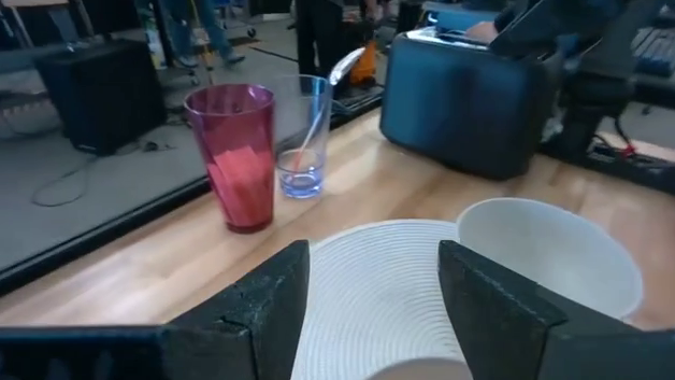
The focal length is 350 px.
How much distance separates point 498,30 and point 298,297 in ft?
1.31

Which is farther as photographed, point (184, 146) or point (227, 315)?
point (184, 146)

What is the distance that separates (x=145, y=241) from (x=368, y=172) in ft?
1.04

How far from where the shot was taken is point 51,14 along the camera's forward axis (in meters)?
2.31

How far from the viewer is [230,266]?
1.249ft

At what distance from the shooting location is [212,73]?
360.8 centimetres

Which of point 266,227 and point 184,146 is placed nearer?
point 266,227

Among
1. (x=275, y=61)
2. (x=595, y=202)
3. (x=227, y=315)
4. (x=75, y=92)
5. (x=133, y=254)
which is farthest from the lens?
(x=275, y=61)

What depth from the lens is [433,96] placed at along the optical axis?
51.3 cm

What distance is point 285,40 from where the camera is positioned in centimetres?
477.5

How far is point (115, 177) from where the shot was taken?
2.07m

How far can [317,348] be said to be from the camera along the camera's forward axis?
0.30 m

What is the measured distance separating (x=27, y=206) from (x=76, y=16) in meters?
1.79

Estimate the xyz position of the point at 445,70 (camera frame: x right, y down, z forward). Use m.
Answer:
(0.151, -0.167, 0.486)

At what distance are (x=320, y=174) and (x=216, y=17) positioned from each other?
157.78 inches

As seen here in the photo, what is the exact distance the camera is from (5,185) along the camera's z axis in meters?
1.98

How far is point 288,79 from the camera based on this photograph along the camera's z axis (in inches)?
17.62

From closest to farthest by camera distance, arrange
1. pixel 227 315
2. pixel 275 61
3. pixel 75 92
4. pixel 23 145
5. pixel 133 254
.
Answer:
pixel 227 315 < pixel 133 254 < pixel 75 92 < pixel 23 145 < pixel 275 61

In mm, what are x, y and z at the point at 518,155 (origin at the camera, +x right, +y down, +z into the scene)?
(260, -49, 495)

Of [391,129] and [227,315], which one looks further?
[391,129]

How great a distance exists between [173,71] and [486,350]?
4.17m

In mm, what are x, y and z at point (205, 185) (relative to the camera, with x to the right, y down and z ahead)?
(-186, -6, 493)

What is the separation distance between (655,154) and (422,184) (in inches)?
15.80
